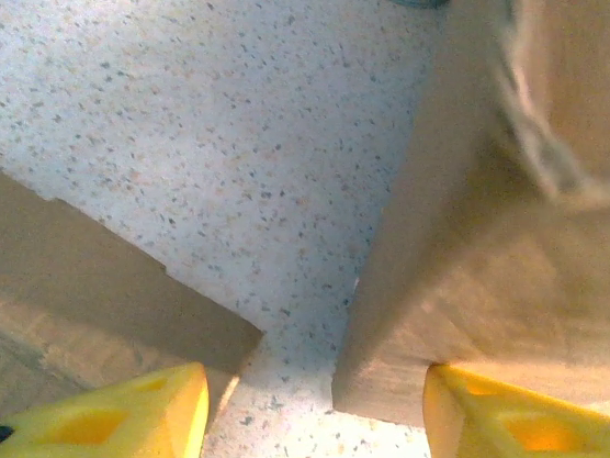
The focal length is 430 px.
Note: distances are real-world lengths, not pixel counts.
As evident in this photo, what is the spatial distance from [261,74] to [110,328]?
150 mm

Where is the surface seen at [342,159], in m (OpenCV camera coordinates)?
(0.019, -0.035, 0.220)

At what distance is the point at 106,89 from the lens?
0.684 ft

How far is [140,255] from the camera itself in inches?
6.96

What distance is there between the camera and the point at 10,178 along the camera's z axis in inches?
6.89

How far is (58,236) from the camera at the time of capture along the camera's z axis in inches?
6.78

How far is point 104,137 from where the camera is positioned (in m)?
0.20

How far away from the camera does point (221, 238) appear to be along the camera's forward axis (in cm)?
18.9

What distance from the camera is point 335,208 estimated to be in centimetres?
20.7

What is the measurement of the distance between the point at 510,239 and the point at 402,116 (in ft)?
0.64

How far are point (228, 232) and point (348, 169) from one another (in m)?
0.07

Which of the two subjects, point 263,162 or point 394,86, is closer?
point 263,162

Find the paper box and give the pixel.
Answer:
(529,244)

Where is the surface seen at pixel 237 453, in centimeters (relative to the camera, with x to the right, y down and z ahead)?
(-2.5, 8.2, 15.6)

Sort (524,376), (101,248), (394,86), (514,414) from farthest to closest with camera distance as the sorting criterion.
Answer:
(394,86) > (101,248) > (524,376) > (514,414)

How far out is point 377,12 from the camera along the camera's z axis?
0.27 meters

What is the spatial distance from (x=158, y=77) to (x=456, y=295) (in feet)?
0.65

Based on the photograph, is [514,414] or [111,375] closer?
[514,414]
